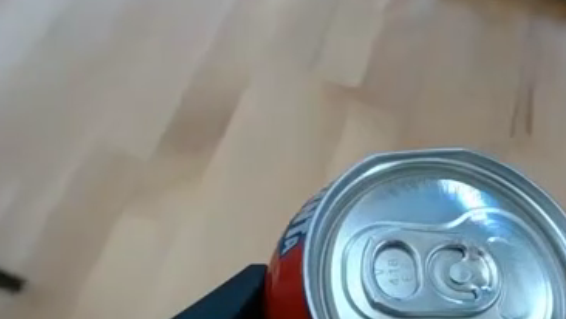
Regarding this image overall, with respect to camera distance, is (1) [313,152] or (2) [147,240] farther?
(1) [313,152]

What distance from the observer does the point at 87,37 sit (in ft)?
1.60

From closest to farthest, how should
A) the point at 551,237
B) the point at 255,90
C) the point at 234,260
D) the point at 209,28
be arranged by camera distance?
the point at 551,237, the point at 234,260, the point at 255,90, the point at 209,28

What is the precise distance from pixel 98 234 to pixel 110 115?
0.11m

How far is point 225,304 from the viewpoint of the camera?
0.09 m

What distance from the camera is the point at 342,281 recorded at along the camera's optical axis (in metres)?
0.08

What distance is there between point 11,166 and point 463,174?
413 millimetres

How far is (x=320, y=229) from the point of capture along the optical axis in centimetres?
8.5

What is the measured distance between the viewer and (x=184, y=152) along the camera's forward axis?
0.42m

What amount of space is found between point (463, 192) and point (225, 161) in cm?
33.8

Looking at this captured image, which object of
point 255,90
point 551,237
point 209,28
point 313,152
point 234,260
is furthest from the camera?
point 209,28

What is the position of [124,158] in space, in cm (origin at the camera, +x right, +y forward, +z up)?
(-12.5, 42.5, 0.0)

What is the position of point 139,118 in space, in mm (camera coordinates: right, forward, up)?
(-117, 443, 33)

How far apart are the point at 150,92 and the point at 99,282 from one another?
168mm

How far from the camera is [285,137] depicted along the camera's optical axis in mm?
429

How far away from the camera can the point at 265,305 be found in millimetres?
91

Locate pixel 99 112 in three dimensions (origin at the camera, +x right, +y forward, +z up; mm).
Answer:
(-151, 447, 38)

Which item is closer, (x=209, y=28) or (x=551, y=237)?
(x=551, y=237)

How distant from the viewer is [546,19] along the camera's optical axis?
486mm

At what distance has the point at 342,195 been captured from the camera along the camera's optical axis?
0.09 m

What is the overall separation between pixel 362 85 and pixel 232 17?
142 mm

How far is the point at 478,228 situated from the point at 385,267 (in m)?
0.02
